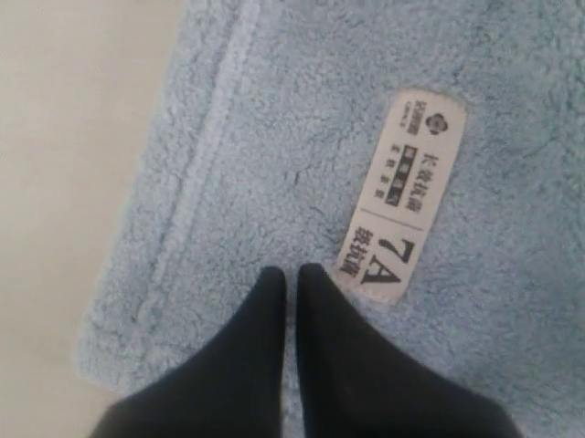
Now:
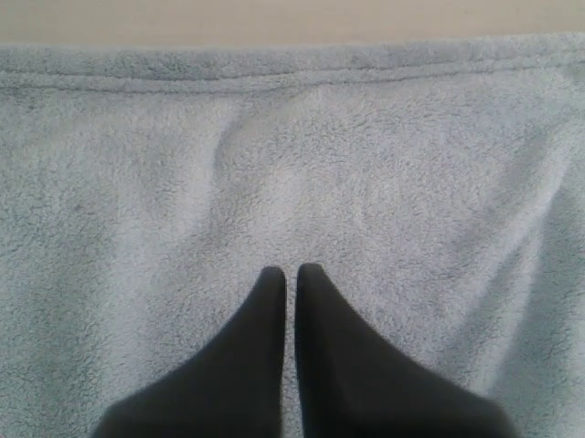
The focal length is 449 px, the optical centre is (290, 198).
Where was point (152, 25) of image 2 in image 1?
out of view
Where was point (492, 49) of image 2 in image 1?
out of view
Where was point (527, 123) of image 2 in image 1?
out of view
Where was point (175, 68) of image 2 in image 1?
out of view
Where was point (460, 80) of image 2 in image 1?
out of view
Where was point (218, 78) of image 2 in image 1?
out of view
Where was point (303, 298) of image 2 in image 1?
on the gripper
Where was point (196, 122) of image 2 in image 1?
out of view
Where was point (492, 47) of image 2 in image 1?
out of view
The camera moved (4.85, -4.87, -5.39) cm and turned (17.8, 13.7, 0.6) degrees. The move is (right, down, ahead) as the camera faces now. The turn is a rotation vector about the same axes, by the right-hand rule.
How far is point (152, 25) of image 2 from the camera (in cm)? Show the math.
In image 1: out of view, so can't triangulate
Depth ≈ 23.7 cm
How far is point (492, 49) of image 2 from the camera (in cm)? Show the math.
In image 1: out of view, so can't triangulate
Depth ≈ 24.6 cm
